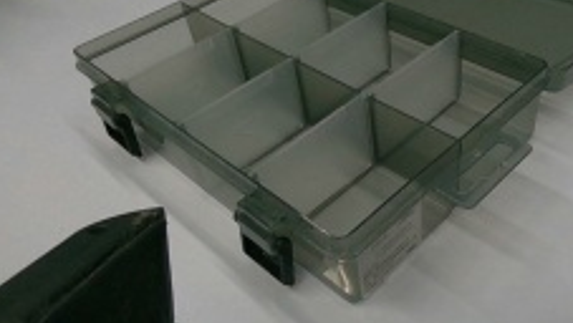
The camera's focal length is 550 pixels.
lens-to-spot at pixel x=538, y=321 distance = 0.181 m.
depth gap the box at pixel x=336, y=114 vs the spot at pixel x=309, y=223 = 0.038 m.
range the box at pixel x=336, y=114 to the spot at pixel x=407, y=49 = 0.093 m.
